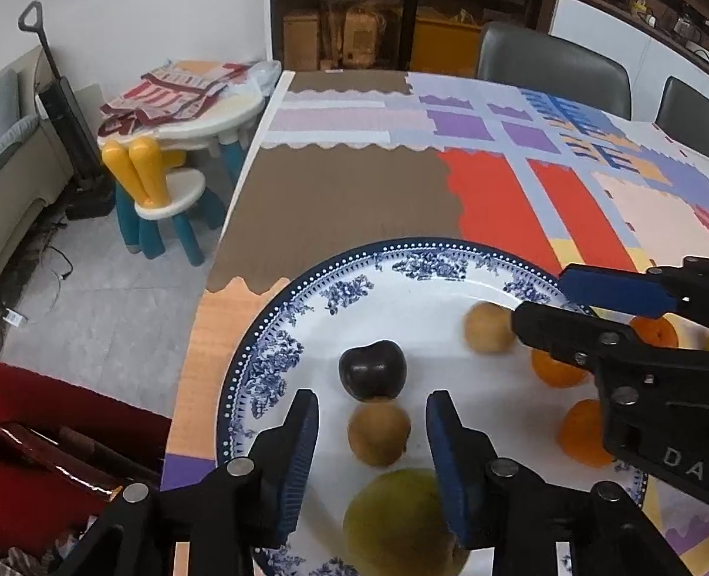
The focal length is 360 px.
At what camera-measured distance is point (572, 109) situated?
17.97 inches

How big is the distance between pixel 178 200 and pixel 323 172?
93.2cm

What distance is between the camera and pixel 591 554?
0.139 ft

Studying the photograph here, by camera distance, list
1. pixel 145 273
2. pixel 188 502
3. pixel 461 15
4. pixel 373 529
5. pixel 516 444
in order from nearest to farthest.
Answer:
pixel 188 502 → pixel 373 529 → pixel 516 444 → pixel 461 15 → pixel 145 273

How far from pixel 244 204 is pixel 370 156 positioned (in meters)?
0.118

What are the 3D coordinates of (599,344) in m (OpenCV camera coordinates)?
(0.078, 0.017, 0.095)

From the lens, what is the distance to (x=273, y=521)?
0.065 meters

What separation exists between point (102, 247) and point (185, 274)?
1.669ft

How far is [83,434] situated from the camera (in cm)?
20.1

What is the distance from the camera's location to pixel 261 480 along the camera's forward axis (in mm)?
75

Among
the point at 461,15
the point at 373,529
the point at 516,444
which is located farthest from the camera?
the point at 461,15

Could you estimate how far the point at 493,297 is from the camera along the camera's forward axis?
0.197 meters

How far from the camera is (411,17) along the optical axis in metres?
0.848

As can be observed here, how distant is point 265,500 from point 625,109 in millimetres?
840

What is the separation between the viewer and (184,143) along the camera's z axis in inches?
36.15

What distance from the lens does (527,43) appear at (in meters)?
0.475

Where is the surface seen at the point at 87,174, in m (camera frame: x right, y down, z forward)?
(-1.290, -0.566, 1.330)

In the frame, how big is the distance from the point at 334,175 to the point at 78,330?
1.229 meters

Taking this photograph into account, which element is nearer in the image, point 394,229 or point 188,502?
point 188,502

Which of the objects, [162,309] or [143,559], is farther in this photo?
[162,309]

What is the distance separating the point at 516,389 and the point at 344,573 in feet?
0.389

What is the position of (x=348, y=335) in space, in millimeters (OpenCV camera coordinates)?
(-3, 24, 181)
